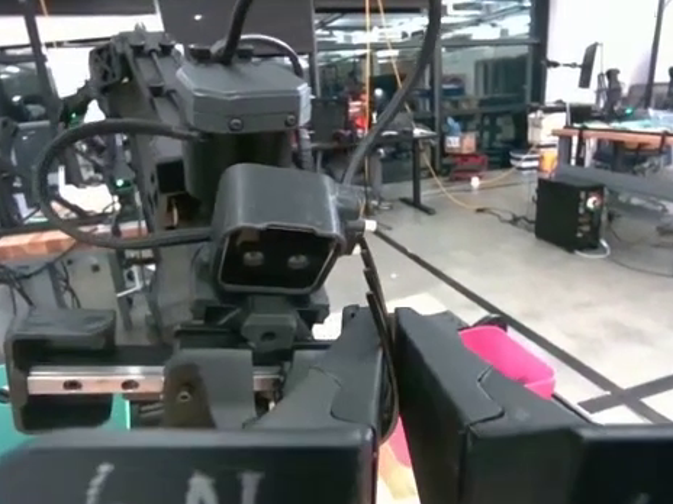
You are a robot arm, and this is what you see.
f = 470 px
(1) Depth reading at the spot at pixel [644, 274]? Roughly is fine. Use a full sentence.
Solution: The z-distance from the camera to the spot at pixel [644, 274] is 2.8 m.
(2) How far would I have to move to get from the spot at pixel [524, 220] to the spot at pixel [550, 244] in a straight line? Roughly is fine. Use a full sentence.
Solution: The vector from the spot at pixel [524, 220] to the spot at pixel [550, 244] has a length of 0.6 m.
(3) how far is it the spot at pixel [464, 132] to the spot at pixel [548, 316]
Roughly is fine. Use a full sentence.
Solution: The 3D distance between the spot at pixel [464, 132] and the spot at pixel [548, 316] comes to 3.3 m.
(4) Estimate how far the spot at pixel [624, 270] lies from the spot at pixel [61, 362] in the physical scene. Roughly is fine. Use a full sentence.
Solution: Going straight from the spot at pixel [61, 362] to the spot at pixel [624, 270] covers 3.4 m.
